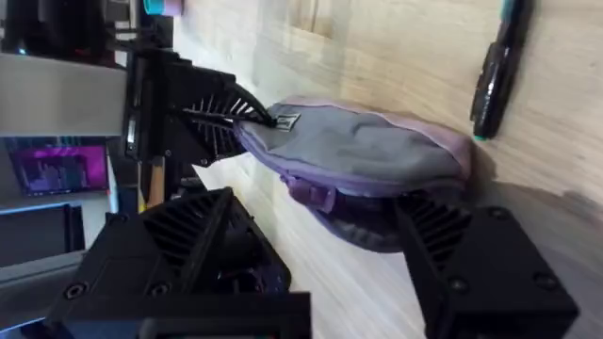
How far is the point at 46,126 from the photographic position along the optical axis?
0.825 ft

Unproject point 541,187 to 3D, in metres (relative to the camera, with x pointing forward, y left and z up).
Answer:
(0.192, -0.132, -0.013)

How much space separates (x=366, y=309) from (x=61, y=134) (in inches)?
11.78

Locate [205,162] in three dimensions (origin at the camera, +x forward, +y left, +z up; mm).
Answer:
(315, 91, 2)

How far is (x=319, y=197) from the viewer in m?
0.200

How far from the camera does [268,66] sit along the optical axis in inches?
17.47

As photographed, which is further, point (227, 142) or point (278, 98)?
point (278, 98)

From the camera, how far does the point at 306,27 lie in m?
0.366

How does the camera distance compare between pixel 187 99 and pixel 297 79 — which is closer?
pixel 187 99

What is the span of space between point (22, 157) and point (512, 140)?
75.51 inches

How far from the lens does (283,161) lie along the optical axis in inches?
8.85

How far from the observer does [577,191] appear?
0.585ft

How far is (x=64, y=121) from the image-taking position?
0.260 metres

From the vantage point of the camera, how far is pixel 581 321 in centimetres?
18.2

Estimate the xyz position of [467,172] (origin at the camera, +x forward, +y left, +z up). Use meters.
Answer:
(0.212, -0.100, -0.005)

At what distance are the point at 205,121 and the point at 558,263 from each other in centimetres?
27.4

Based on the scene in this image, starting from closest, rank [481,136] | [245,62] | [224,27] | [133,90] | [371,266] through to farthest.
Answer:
1. [481,136]
2. [133,90]
3. [371,266]
4. [245,62]
5. [224,27]

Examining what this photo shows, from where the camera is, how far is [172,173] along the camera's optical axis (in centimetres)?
142.1

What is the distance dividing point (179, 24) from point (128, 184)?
2.198 metres

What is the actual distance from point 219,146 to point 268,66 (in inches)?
6.81

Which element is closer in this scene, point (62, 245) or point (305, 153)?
point (305, 153)

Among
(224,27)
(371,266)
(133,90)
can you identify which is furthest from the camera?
(224,27)

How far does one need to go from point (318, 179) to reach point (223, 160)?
0.448 meters
